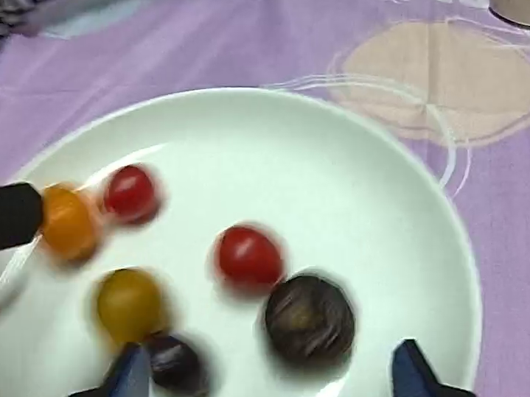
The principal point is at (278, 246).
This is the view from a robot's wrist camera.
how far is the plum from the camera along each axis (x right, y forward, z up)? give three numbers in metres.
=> (0.013, 0.171, -0.032)
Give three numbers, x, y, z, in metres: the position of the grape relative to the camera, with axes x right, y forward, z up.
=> (-0.036, 0.162, -0.049)
